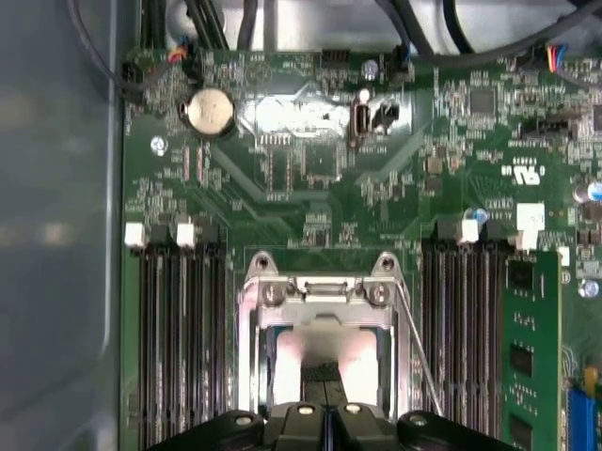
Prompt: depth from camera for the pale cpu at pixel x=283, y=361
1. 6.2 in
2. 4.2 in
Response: 1

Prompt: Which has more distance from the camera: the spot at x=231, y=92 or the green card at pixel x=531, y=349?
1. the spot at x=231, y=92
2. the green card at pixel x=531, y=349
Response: 1

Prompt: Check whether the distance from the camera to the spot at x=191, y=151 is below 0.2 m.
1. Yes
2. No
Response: 1

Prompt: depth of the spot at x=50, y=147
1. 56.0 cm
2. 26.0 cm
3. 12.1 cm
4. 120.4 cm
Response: 3

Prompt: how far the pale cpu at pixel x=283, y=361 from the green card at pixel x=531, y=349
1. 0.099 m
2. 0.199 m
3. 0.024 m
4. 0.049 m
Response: 1

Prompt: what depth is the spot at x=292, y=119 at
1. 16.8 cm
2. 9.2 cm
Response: 1

